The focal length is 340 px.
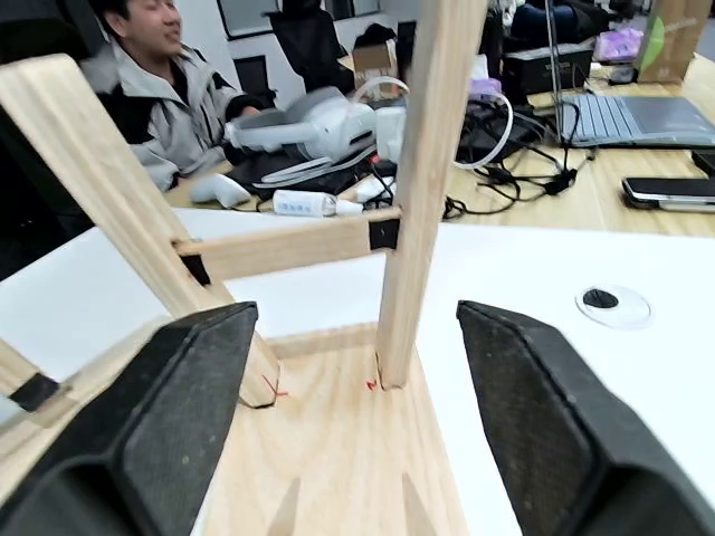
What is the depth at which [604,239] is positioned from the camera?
14.32 inches

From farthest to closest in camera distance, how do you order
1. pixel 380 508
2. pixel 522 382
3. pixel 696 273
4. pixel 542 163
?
pixel 542 163
pixel 696 273
pixel 380 508
pixel 522 382

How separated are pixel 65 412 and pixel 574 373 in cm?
33.3

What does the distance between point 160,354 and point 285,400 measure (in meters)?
0.181

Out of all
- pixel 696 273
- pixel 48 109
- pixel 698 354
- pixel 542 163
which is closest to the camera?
pixel 48 109

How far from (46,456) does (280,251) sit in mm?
144

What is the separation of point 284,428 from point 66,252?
0.532m

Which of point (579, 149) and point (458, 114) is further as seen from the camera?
point (579, 149)

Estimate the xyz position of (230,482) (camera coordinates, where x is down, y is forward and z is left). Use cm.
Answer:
(11.2, 19.5, 7.2)

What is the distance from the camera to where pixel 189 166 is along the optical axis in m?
0.859

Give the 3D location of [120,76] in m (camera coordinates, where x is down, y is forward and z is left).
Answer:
(-0.502, 0.800, 0.560)

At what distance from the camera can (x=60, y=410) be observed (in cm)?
25.8

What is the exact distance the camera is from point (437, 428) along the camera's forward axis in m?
0.203

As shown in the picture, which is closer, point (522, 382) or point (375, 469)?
point (522, 382)

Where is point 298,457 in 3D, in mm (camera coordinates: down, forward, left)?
(100, 200, 34)

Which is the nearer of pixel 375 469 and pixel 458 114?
pixel 458 114

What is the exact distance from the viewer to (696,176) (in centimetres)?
45.6

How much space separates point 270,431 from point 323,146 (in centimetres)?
47.6

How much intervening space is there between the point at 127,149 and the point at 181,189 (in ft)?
2.099

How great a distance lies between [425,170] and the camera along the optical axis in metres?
0.160

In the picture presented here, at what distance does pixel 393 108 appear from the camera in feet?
1.807

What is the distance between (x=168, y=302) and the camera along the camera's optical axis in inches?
7.10

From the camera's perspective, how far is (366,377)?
0.238 metres
